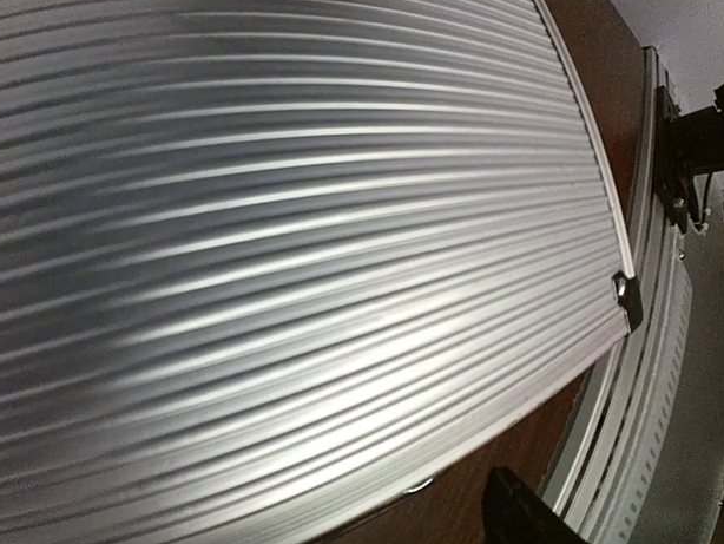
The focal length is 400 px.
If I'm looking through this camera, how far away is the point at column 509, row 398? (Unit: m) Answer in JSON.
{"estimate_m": 0.070}

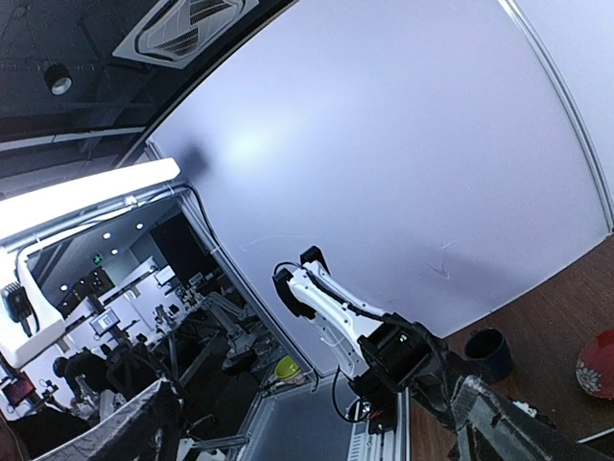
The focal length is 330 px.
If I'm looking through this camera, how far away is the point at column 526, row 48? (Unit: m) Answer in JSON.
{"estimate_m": 0.580}

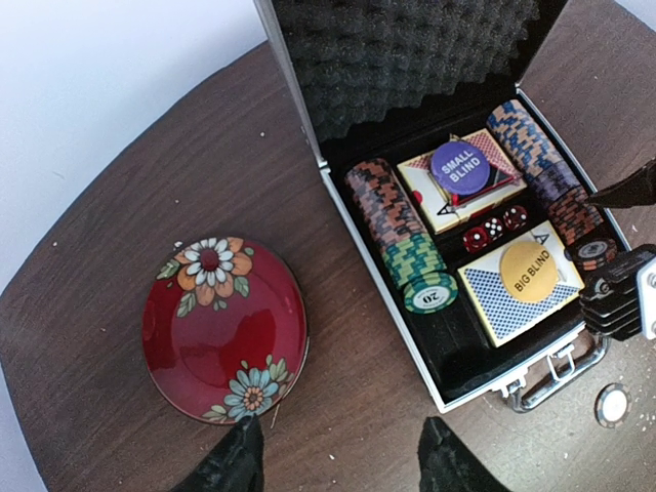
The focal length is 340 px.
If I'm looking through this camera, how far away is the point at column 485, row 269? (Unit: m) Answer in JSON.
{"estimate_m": 0.238}

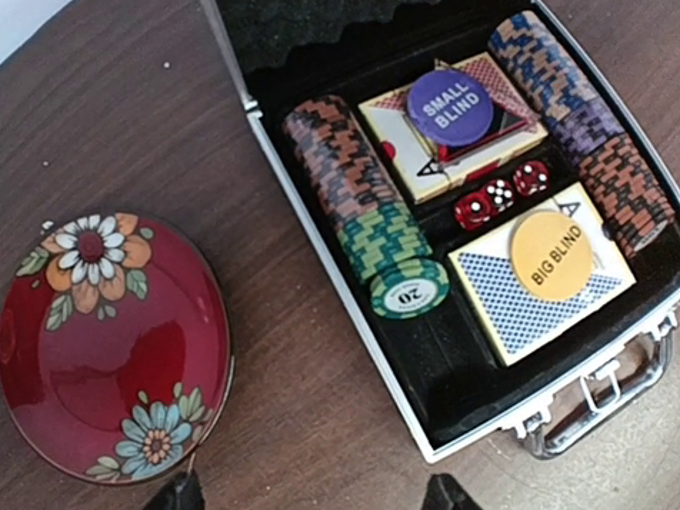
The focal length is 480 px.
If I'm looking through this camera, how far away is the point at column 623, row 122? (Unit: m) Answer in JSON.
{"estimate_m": 0.248}

